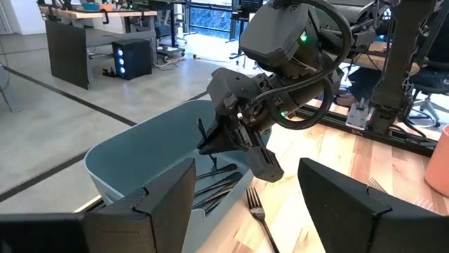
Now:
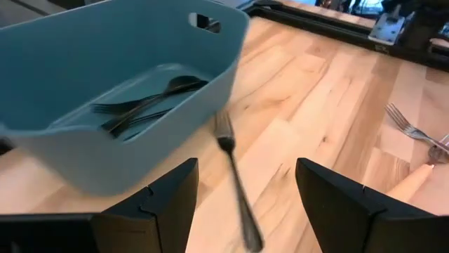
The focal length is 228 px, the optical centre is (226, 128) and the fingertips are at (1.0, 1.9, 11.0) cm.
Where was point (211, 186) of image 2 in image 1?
[253, 248]
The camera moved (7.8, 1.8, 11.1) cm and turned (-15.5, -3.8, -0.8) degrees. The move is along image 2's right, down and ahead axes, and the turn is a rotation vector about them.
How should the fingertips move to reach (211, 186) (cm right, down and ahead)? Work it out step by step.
Same point in image 1: (253, 248)
Lens distortion: small
Corrected for the turn = (253, 248) rotated by (15.5, 3.8, 0.8) degrees = (264, 179)
Shift in x = 264 - 211 = 53 px
Pixels from centre = 264 - 226 = 38 px
Depth = (focal length * move right - pixels from centre * move ahead) / shift = (228 * 7.8 - 38 * 11.1) / 53 = (1778.4 - 421.8) / 53 = 1356.6 / 53 = 25.6 cm
Right of the camera = (x - centre x) * depth / focal length = (211 - 226) * 25.6 / 228 = -1.7 cm
Down from the camera = (y - centre y) * depth / focal length = (186 - 128) * 25.6 / 228 = 6.5 cm
Offset = (right, down, depth) - fingertips = (-1.7, 6.5, 25.6) - (1.0, 1.9, 11.0) = (-2.7, 4.6, 14.6) cm
If I closed now, would that point be between the fingertips? no
